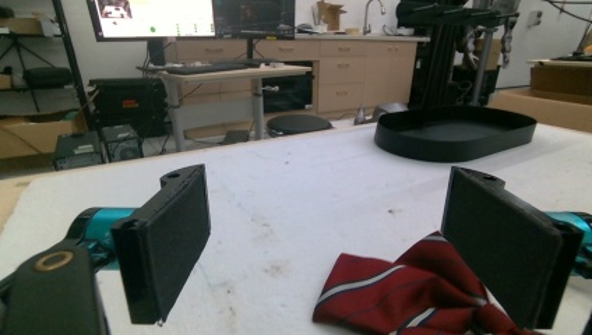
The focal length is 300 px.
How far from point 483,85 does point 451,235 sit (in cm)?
410.5

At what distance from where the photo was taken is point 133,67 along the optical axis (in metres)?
2.696

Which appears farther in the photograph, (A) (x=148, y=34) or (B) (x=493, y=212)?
(A) (x=148, y=34)

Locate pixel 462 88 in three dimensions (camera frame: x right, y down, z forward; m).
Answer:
(1.925, -0.912, 3.483)

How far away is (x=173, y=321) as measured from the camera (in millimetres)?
170

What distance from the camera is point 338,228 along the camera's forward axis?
255 mm

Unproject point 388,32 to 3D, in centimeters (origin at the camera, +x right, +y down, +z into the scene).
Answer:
(107.4, -156.4, 350.2)

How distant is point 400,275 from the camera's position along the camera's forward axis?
0.184 metres

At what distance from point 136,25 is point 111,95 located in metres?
1.034

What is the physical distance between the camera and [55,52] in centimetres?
245.4

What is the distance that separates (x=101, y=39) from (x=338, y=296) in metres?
1.627

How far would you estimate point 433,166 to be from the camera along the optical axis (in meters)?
0.382

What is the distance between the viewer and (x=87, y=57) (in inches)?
99.06

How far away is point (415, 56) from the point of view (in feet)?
11.180

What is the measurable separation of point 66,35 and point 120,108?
58.2 cm

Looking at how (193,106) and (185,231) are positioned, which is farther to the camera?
(193,106)

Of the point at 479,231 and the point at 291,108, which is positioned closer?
the point at 479,231

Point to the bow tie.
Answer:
(398,293)
